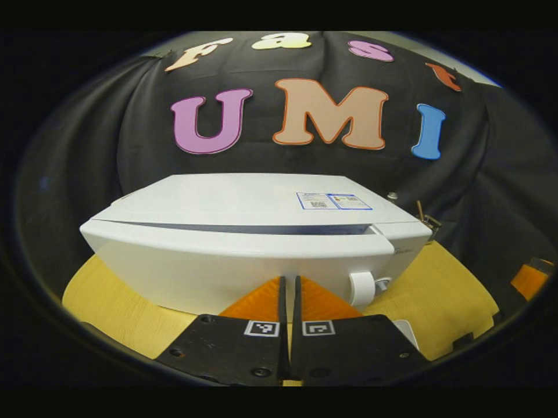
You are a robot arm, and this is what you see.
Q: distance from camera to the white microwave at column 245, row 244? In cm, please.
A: 13.6
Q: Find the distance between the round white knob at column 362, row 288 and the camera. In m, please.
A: 0.137
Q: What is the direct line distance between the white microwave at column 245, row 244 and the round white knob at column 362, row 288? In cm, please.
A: 11.0
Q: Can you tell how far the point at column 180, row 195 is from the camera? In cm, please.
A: 22.7
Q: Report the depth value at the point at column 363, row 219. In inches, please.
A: 7.0
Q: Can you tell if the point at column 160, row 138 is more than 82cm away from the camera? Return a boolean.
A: False
